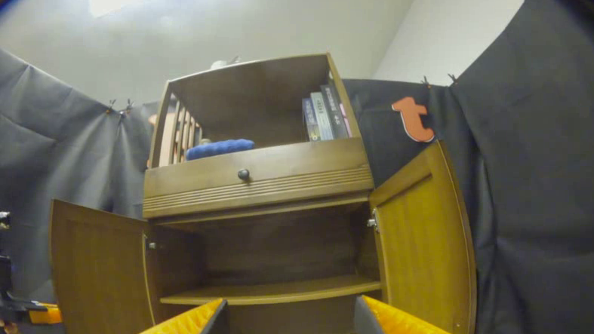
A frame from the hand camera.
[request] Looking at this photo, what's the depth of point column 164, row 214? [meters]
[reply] About 0.495 m.
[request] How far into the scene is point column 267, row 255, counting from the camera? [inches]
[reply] Somewhere near 32.3 in.
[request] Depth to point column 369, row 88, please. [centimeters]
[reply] Somewhere near 117.4 cm.
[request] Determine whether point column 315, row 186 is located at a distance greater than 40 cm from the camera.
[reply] Yep
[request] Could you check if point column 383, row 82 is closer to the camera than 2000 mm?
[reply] Yep
